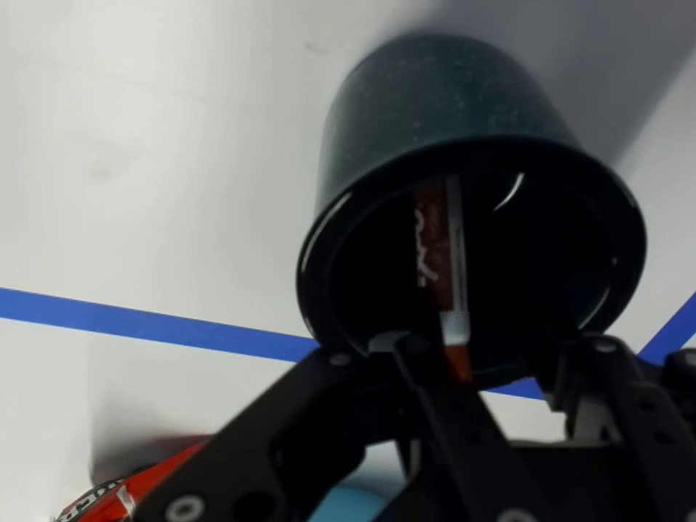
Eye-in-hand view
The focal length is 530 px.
Give me the direct distance from point (682,143) to point (296,204). I need it in metres. About 0.179 meters
How far is the cup @ (446,94) from me, looking through this camera? I need it in metres. About 0.160 meters
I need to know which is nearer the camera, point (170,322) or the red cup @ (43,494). Not found
Is point (8,258) more than 0.12 meters from where the picture was taken? True or false? True
